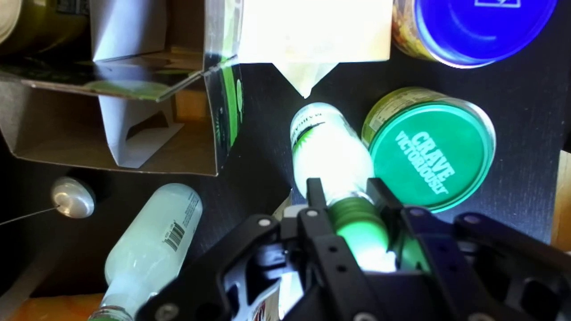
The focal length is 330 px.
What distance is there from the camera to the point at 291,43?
10.38 inches

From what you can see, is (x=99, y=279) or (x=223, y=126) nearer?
(x=223, y=126)

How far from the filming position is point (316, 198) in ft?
0.47

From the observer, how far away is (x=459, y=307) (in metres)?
0.07

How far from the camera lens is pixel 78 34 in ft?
0.50

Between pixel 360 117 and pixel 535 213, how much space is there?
0.23 meters

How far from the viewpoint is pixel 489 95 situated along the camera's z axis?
0.29 meters

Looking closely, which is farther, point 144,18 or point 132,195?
point 132,195

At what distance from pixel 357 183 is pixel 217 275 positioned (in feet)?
0.33

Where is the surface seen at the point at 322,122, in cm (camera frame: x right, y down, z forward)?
(2.3, -2.7, 21.9)

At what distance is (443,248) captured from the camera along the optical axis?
0.10 m

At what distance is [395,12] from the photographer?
0.800 ft

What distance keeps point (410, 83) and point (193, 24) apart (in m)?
0.19

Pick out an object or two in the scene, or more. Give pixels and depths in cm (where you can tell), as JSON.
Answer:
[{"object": "lone green-capped glass bottle", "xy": [153, 240]}, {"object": "green lid", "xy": [433, 154], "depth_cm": 23.9}]

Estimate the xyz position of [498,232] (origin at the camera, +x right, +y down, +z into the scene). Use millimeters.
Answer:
(73, 24, 113)

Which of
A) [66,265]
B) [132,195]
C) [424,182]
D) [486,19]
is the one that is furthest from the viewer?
[66,265]

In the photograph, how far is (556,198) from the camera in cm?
34.0

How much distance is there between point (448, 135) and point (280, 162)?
0.14 m
